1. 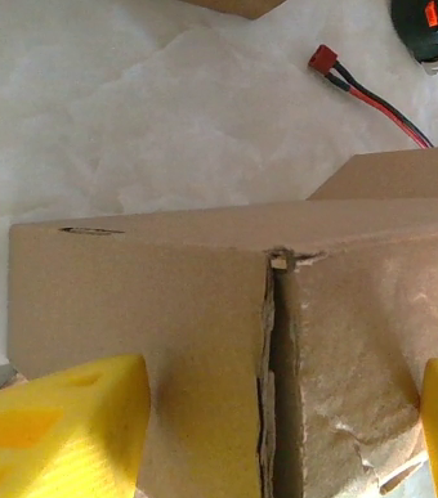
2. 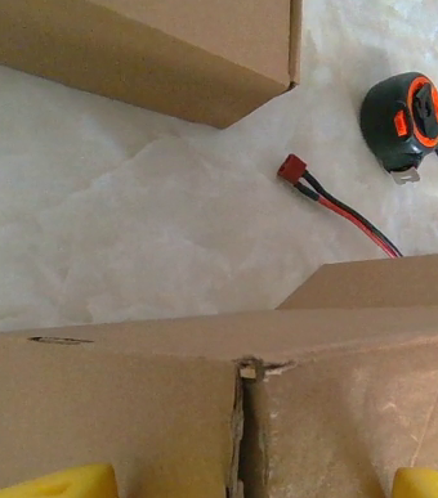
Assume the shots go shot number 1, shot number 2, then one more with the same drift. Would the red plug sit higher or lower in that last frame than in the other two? lower
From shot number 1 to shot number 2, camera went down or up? up
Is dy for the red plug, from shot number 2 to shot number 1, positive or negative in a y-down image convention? negative
